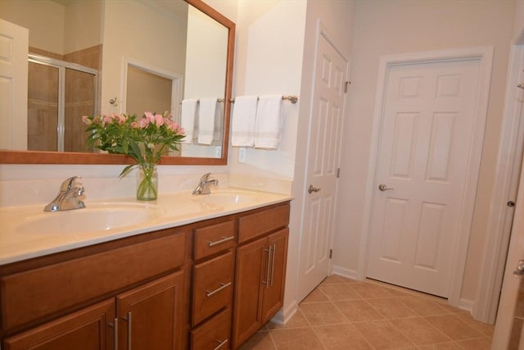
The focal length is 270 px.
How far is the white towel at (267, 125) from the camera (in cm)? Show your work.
Edges: (270, 94), (266, 149)
True size ≈ 35.7 cm
Apparent size = √((270 - 266)² + (149 - 94)²) = 55 px
Distance from the camera = focal length · true size / apparent size = 270 · 35.7 / 55 = 175.3 cm
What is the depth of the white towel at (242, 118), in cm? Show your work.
Edges: (245, 95), (241, 146)
True size ≈ 35.4 cm
Apparent size = √((245 - 241)² + (146 - 95)²) = 51 px
Distance from the camera = focal length · true size / apparent size = 270 · 35.4 / 51 = 187.4 cm
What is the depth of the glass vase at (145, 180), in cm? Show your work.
Edges: (149, 166), (146, 200)
True size ≈ 17.1 cm
Apparent size = √((149 - 146)² + (200 - 166)²) = 34 px
Distance from the camera = focal length · true size / apparent size = 270 · 17.1 / 34 = 135.8 cm
